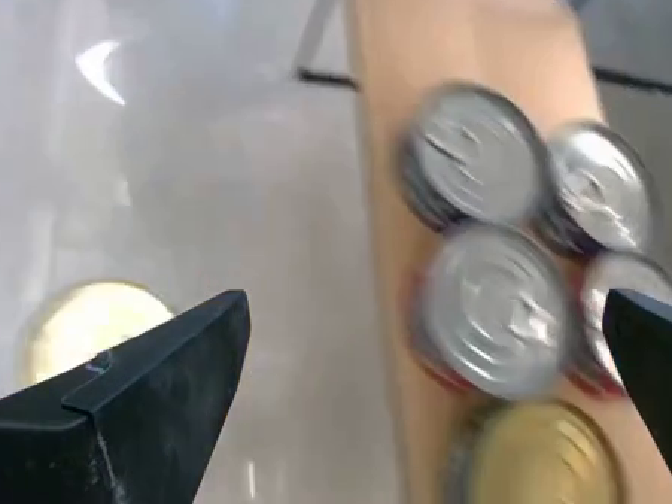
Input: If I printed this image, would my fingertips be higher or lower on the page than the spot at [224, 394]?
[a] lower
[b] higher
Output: [b]
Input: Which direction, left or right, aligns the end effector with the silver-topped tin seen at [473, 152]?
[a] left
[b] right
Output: [b]
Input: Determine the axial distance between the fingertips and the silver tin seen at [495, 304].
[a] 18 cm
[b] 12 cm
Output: [b]
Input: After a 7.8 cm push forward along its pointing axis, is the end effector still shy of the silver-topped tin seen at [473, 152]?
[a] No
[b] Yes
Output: [b]
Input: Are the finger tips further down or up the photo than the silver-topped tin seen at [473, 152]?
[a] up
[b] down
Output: [b]
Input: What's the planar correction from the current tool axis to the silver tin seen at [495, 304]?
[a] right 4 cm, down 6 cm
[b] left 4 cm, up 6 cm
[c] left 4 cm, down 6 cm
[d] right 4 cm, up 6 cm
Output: [a]
